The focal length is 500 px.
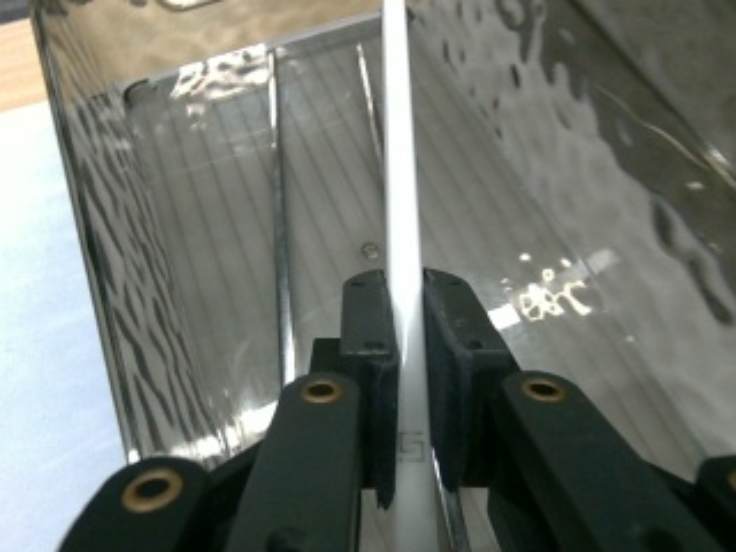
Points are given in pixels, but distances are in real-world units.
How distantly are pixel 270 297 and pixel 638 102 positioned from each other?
0.444 feet

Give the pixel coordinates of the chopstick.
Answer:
(401,196)

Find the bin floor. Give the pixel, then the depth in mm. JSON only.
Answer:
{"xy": [578, 339], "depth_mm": 183}

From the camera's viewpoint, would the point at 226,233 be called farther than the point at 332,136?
No

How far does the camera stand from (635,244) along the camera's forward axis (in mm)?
163

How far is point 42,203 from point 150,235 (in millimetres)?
67

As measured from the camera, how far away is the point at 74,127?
13.8 centimetres

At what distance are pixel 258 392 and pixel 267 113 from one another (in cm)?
12.7

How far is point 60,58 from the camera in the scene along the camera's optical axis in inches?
6.00

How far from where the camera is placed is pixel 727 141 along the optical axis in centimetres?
16.8

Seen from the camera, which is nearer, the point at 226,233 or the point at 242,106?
the point at 226,233

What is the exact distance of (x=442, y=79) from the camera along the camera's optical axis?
23.6 cm

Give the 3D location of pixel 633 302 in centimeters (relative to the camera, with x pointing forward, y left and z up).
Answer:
(17.6, -9.3, -0.9)

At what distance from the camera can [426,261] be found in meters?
0.195

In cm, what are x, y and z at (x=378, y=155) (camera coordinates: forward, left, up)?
(21.7, -0.4, 5.3)

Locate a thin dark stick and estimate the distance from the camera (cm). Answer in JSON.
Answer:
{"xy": [281, 244], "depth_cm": 19.8}

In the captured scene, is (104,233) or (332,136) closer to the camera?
(104,233)

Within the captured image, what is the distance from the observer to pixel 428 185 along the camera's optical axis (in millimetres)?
211

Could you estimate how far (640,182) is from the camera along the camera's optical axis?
0.152m

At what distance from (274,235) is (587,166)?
0.118m
